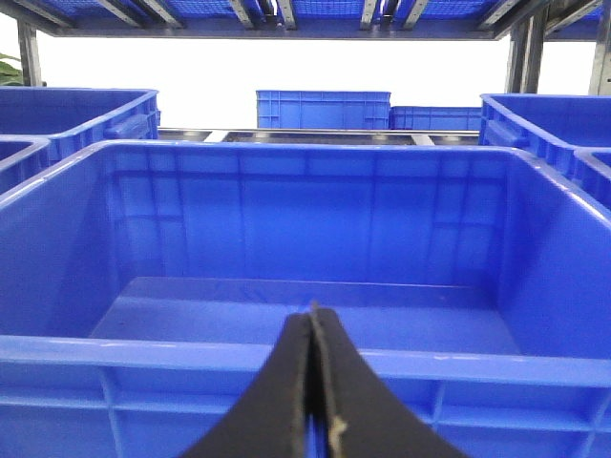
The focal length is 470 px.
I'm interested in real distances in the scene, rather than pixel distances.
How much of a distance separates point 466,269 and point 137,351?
40.4 cm

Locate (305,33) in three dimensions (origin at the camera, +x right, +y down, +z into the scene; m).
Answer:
(0.010, -0.790, 2.026)

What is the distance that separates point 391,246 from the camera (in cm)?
50.8

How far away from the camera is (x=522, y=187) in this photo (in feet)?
1.421

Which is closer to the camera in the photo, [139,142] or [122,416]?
[122,416]

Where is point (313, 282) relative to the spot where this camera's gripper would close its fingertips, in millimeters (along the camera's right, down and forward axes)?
(9, 41, 413)

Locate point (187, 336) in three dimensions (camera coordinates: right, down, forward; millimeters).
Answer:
(-109, 112, 448)

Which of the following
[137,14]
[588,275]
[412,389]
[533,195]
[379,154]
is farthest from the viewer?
[137,14]

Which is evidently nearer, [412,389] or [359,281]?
[412,389]

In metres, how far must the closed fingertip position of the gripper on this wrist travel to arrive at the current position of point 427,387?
0.096

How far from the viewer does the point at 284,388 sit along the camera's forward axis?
3.13 inches

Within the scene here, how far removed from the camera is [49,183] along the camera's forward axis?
1.252 ft

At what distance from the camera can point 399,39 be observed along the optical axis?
2.015 m

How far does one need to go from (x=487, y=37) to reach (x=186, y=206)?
1.896 meters

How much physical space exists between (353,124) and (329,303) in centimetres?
109.0

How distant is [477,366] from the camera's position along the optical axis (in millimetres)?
186

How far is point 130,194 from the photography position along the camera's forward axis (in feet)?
1.633

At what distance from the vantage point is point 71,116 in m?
0.804

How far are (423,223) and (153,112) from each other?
1.568 ft

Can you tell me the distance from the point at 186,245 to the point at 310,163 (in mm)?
167

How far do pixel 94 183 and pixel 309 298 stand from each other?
0.799 ft

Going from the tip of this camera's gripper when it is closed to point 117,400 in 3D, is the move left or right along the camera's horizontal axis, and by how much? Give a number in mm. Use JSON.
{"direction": "left", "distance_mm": 81}

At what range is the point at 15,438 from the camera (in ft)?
0.710

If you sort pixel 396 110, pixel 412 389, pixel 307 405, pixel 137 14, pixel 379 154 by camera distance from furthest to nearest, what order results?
pixel 137 14, pixel 396 110, pixel 379 154, pixel 412 389, pixel 307 405

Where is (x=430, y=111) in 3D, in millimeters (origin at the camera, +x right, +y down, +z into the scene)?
(485, -407, 1796)

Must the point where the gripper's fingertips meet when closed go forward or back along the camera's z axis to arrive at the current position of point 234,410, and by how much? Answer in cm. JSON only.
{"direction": "back", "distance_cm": 4.2}

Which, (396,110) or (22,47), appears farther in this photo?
(22,47)
